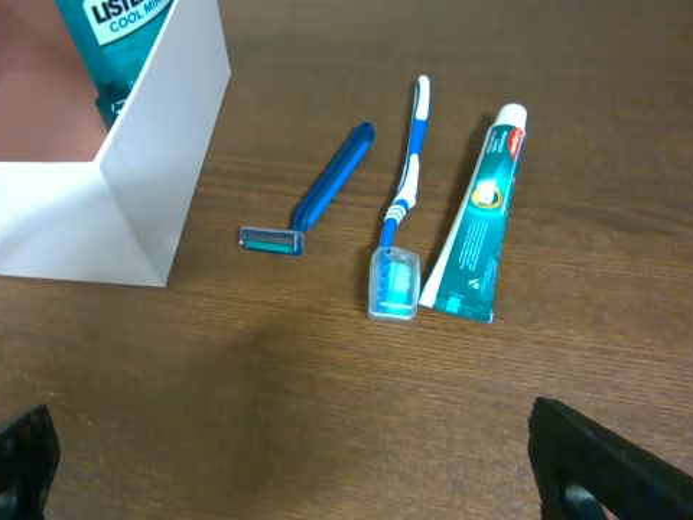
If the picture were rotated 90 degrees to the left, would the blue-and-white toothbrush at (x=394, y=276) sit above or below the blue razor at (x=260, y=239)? above
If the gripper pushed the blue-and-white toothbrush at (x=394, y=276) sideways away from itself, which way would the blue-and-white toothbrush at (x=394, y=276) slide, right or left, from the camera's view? right
